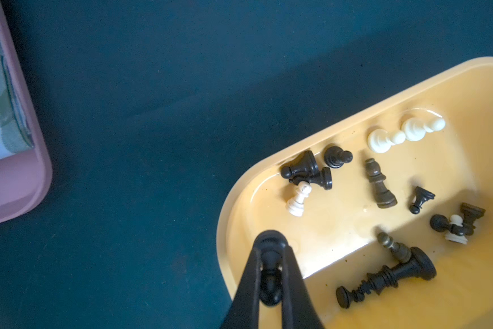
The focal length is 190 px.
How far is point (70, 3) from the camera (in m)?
0.168
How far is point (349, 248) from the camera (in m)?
0.179
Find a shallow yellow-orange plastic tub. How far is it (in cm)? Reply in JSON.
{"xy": [476, 162], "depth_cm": 17.4}
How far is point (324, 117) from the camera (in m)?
0.181
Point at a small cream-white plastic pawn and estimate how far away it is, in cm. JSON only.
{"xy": [295, 203], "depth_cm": 16.7}
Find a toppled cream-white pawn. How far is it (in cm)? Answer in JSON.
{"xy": [416, 128], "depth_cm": 17.5}
